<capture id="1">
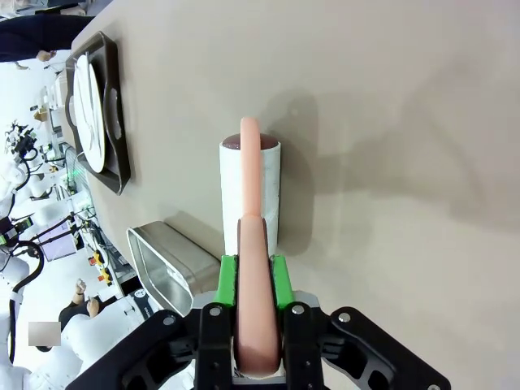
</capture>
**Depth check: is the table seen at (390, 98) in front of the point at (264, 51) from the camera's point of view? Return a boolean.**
true

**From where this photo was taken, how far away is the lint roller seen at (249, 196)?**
approx. 6.8 inches

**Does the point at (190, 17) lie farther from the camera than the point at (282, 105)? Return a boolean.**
true

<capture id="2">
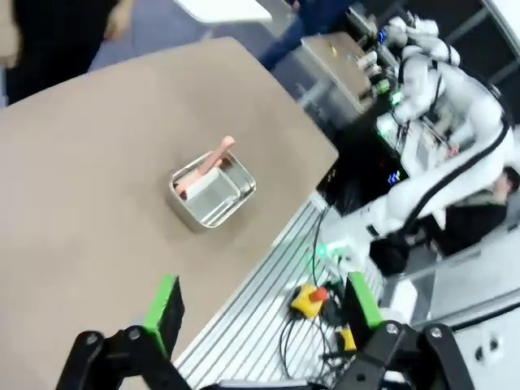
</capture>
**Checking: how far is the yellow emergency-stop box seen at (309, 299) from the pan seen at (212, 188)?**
approx. 16.2 inches

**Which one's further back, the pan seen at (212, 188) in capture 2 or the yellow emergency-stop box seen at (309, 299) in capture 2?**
the yellow emergency-stop box

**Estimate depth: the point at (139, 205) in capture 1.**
approx. 19.6 inches

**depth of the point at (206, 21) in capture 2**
approx. 38.9 inches

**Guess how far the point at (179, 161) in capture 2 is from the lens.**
approx. 24.6 inches

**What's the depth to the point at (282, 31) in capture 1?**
approx. 7.4 inches

